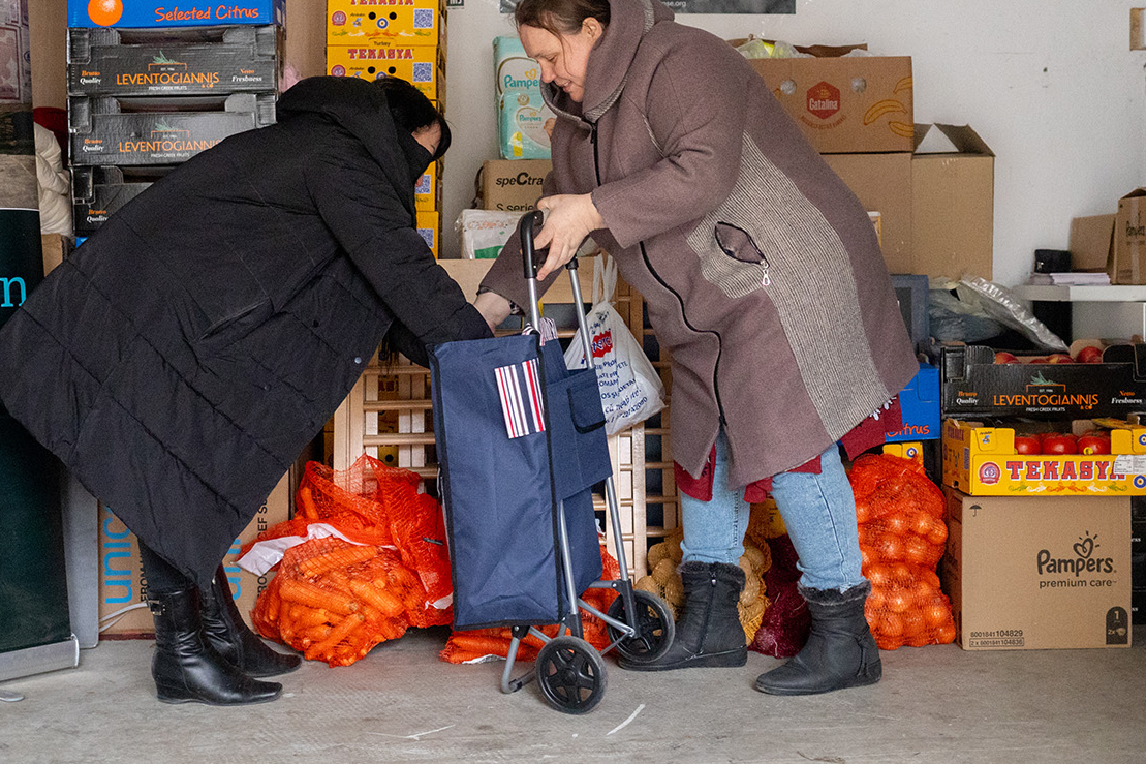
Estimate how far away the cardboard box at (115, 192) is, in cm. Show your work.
Endpoints: (71, 170), (173, 170)
Physical size ≈ 28.8 cm
Size in the image = 173 - 71 = 102 px
Focal length ≈ 1140 px
Depth = focal length · physical size / size in the image = 1140 · 28.8 / 102 = 321.9 cm
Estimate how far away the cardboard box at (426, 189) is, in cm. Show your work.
Endpoints: (432, 161), (426, 211)
Physical size ≈ 14.9 cm
Size in the image = √((432 - 426)² + (211 - 161)²) = 50 px
Depth = focal length · physical size / size in the image = 1140 · 14.9 / 50 = 339.7 cm
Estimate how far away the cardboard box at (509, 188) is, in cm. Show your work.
Endpoints: (477, 185), (542, 185)
Physical size ≈ 19.7 cm
Size in the image = 542 - 477 = 65 px
Depth = focal length · physical size / size in the image = 1140 · 19.7 / 65 = 345.5 cm
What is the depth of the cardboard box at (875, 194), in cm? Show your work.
Endpoints: (890, 153), (890, 272)
Physical size ≈ 35.8 cm
Size in the image = 272 - 153 = 119 px
Depth = focal length · physical size / size in the image = 1140 · 35.8 / 119 = 343.0 cm
